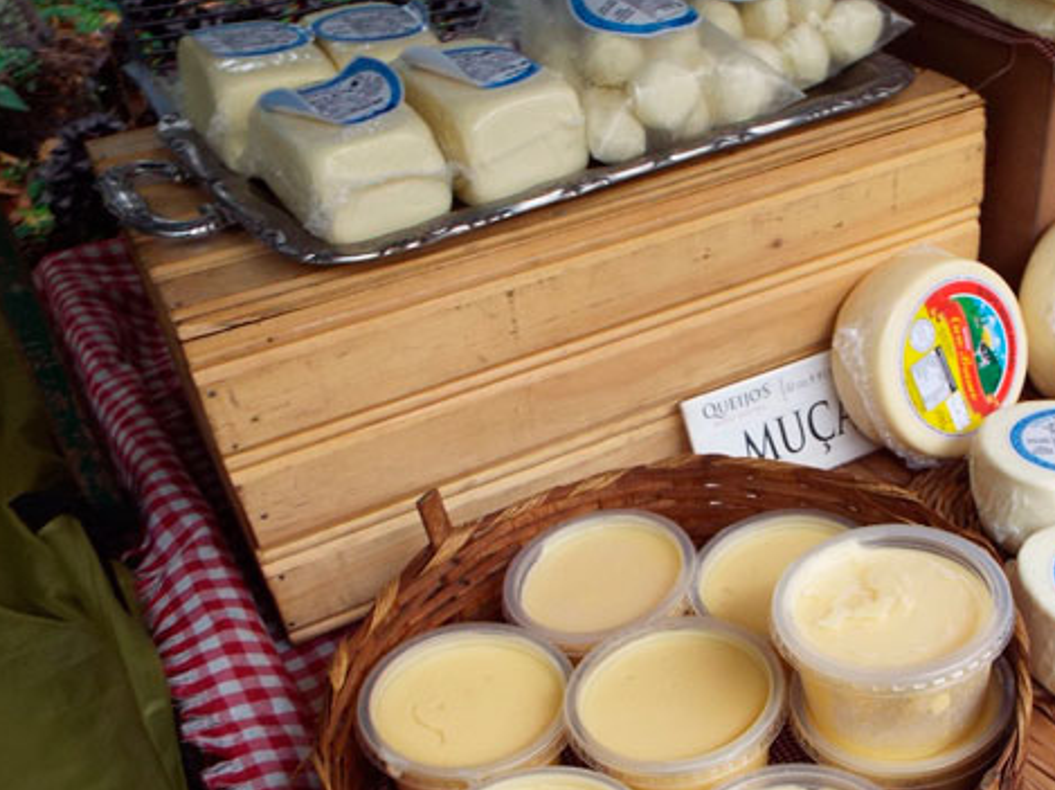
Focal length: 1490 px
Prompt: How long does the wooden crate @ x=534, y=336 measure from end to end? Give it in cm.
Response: Estimated 47.0 centimeters.

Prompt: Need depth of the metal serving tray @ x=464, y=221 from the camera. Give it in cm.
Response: The camera is 80.5 centimeters from the metal serving tray @ x=464, y=221.

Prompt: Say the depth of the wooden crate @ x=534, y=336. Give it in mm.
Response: 849 millimeters from the camera.

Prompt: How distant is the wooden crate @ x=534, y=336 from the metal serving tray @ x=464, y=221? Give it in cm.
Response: approx 7.8 centimeters

